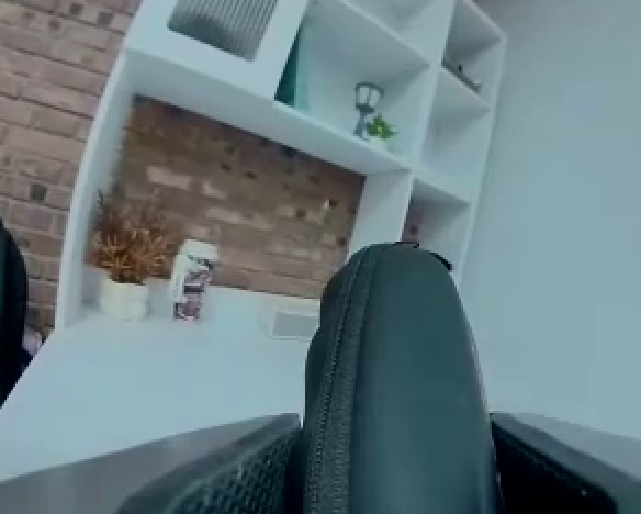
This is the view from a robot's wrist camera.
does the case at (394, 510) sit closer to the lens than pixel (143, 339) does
Yep
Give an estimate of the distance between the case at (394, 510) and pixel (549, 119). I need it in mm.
1204 mm
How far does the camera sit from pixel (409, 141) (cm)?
84.1 cm
